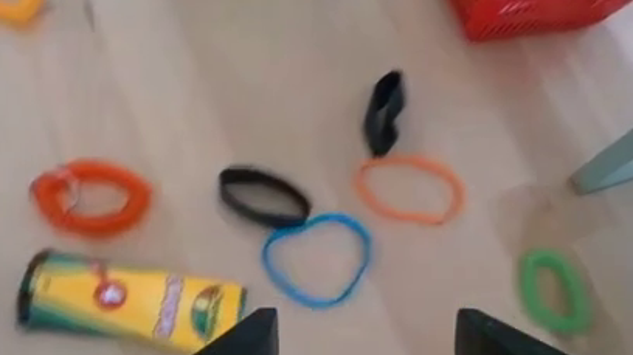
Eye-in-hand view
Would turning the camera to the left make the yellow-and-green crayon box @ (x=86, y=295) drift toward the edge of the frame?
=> no
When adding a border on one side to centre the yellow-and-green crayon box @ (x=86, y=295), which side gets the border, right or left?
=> left
